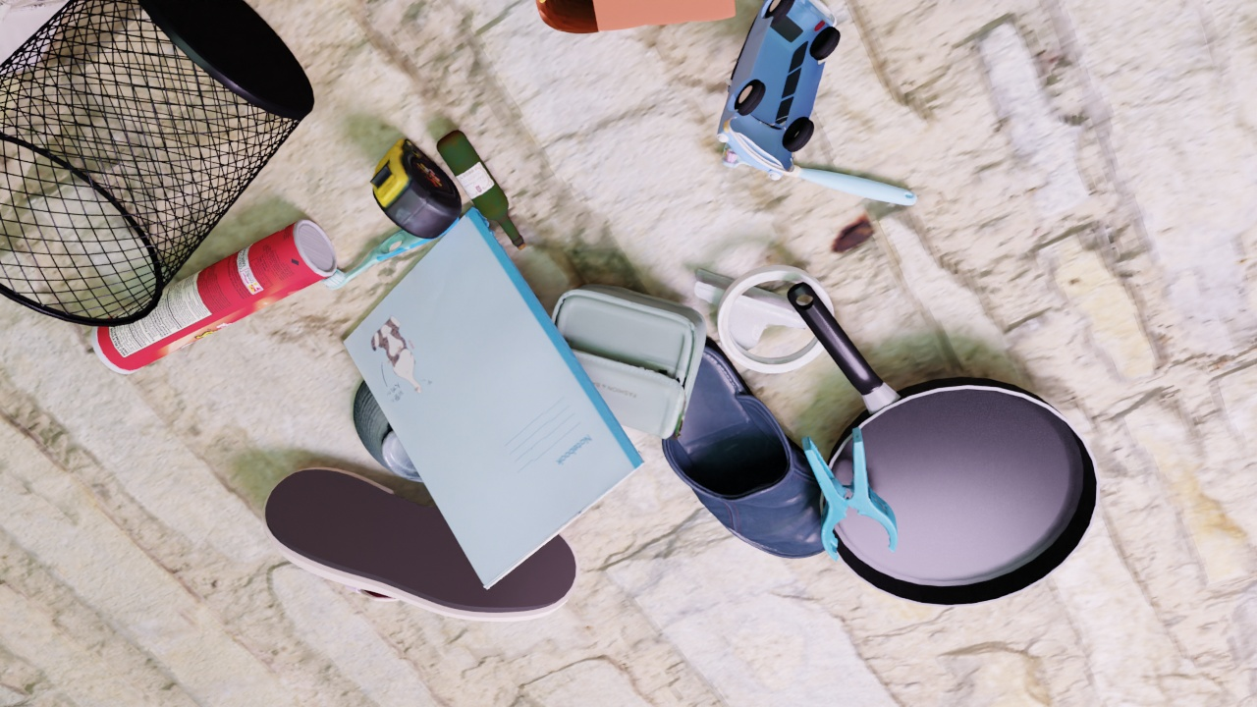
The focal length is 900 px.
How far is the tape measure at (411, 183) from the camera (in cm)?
69.1
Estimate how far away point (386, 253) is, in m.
0.73
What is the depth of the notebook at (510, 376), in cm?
72.5
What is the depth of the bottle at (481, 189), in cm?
71.1
